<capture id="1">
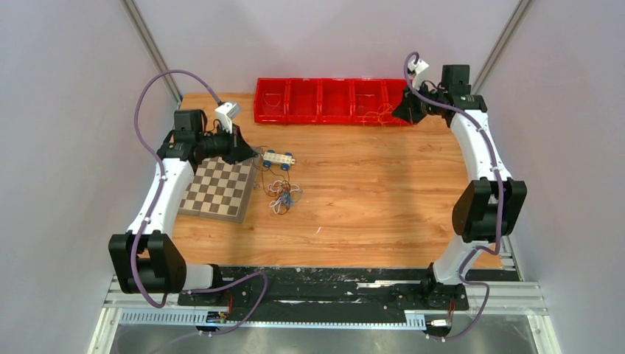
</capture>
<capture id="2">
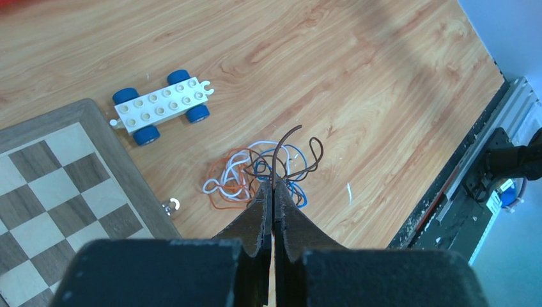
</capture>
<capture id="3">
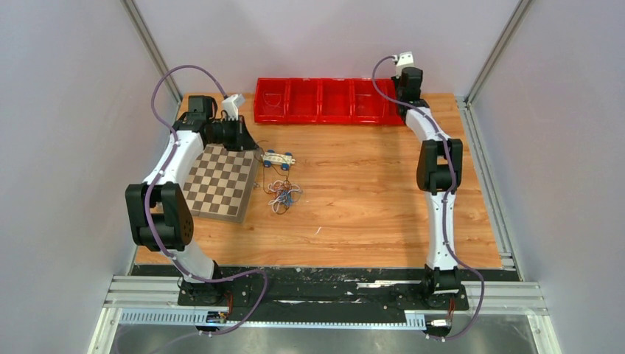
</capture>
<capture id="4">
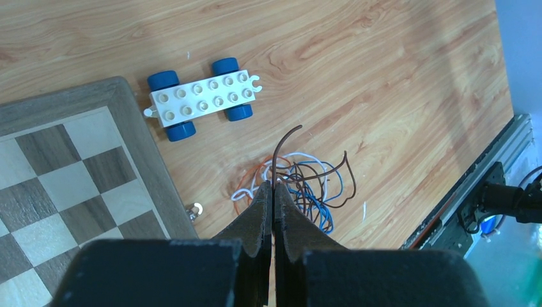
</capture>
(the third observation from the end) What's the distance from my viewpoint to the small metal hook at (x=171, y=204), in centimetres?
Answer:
32.2 cm
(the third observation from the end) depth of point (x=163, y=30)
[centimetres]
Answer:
35.0 cm
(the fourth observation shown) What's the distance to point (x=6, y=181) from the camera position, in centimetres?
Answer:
19.4 cm
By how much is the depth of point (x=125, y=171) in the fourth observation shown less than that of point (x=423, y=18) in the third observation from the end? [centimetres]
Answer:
34.0 cm
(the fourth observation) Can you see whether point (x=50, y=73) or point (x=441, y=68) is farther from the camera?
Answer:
point (x=441, y=68)
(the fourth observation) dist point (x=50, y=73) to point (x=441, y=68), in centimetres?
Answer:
57.5 cm
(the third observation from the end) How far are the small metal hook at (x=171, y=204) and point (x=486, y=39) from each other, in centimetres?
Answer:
83.8 cm
